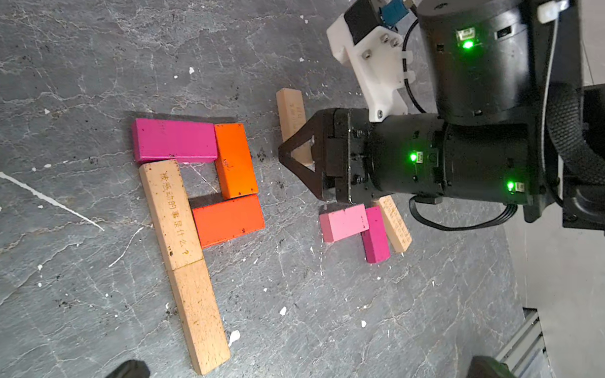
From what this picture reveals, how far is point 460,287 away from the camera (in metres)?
0.52

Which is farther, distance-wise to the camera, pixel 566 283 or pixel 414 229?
pixel 566 283

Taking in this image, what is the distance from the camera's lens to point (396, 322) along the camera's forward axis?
0.40 meters

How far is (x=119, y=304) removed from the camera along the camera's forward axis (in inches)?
8.91

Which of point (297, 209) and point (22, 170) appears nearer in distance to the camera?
point (22, 170)

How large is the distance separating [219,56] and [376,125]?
0.529 ft

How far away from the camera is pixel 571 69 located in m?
0.16

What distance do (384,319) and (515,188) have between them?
247mm

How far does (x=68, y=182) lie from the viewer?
22.1cm

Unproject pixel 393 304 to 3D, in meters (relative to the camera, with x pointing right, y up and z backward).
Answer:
(0.113, -0.134, -0.406)

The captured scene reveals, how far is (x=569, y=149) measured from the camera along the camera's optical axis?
166mm

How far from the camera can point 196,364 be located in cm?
24.1

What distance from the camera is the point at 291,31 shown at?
0.38 meters

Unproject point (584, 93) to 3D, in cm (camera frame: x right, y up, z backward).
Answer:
(17.0, 5.4, -19.6)

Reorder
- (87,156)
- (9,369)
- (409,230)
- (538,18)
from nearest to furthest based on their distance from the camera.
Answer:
(538,18), (9,369), (87,156), (409,230)

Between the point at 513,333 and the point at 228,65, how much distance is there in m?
0.66

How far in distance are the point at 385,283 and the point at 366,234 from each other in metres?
0.07

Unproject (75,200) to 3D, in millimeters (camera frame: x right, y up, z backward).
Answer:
(-150, -7, -222)

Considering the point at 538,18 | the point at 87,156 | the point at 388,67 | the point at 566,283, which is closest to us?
the point at 538,18

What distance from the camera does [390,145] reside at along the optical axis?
0.798 ft

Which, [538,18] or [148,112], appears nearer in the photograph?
[538,18]

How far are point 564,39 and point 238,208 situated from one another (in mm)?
231

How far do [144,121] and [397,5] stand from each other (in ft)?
0.67
